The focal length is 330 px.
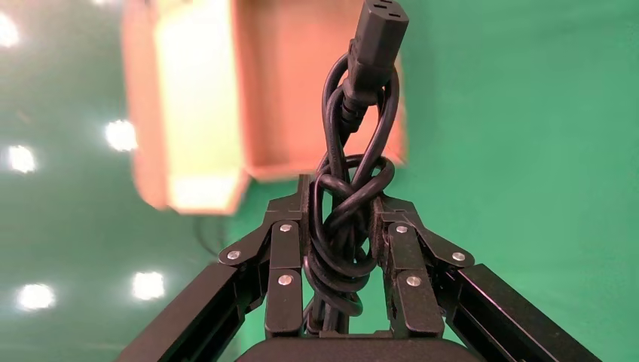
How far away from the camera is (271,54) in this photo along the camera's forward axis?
41.8 centimetres

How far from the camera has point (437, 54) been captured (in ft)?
1.202

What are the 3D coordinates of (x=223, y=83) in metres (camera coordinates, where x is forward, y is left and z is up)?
(0.436, 0.129, 0.135)

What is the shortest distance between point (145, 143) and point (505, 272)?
1.674 ft

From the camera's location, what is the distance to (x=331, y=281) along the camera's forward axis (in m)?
0.144

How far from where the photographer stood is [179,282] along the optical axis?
49.8cm

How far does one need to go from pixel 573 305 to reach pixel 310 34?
0.428m

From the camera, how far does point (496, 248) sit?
1.195 ft

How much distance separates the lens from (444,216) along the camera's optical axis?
1.237ft

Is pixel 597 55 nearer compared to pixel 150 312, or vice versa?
pixel 597 55

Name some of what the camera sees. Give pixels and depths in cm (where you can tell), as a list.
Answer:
- bundled power cord (343, 226)
- box (279, 90): 41.9 cm

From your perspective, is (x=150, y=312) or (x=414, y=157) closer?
(x=414, y=157)

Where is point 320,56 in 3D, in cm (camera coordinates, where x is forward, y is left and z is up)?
(40.1, 0.0, 15.8)

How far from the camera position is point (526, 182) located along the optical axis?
351 mm

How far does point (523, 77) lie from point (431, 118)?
10.1cm

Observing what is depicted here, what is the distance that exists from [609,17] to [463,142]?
6.95 inches

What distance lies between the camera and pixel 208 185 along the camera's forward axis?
0.445 meters
